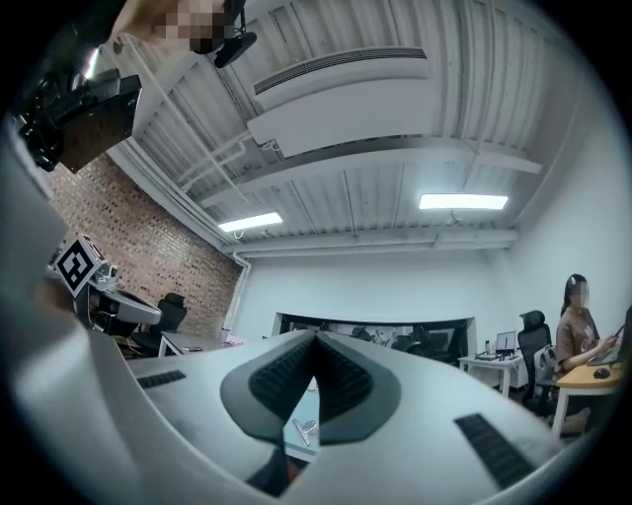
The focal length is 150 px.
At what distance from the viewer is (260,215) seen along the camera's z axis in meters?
1.705

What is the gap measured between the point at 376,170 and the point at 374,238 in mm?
888

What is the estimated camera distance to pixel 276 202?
2.239 meters

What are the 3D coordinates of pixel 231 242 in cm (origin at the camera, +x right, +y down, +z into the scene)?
(-170.1, -17.3, 271.0)

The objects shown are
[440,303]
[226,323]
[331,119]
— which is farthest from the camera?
[226,323]

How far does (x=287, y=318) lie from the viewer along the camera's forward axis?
2713mm

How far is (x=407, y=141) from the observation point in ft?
3.642

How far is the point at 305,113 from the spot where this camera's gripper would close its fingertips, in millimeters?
1412

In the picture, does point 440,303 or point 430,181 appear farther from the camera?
point 440,303

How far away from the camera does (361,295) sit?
2.338 meters

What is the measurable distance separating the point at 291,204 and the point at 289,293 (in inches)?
62.98

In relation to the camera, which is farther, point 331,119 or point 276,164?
point 276,164

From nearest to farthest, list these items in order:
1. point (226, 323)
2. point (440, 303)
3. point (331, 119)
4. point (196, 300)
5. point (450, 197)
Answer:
point (331, 119)
point (450, 197)
point (440, 303)
point (196, 300)
point (226, 323)

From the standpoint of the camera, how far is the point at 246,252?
2.865 m

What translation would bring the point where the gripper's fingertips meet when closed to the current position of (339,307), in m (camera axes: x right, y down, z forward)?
(0.369, 0.881, 2.246)

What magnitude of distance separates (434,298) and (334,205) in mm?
2152

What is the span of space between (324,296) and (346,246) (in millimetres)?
956

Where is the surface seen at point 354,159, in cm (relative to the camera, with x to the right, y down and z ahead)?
(34.4, -86.0, 124.4)

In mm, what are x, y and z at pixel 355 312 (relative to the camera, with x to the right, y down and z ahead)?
(619, 984, 2241)

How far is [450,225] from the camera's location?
204.4cm

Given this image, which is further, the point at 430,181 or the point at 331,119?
the point at 430,181

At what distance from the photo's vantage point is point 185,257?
2051 millimetres

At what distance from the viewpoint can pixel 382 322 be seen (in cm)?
204.5

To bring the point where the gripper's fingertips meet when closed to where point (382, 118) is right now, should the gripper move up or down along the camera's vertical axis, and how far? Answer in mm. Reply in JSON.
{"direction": "up", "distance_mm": 1088}

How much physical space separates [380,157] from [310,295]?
229.0 centimetres

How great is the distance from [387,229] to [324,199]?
120.5 cm

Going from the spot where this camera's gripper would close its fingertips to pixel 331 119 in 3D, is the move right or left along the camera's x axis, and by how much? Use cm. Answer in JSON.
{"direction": "right", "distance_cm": 11.9}
